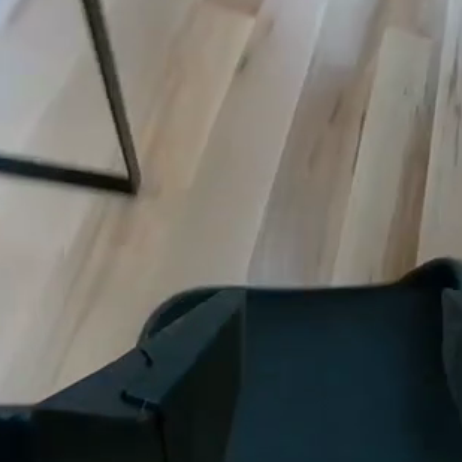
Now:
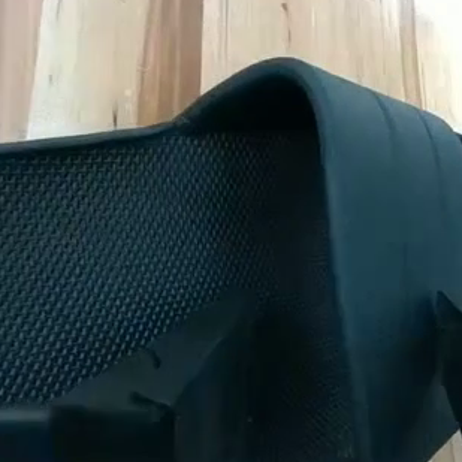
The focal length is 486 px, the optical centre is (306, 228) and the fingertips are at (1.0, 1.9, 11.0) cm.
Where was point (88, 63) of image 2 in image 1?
[361, 246]
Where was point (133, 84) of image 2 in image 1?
[382, 255]
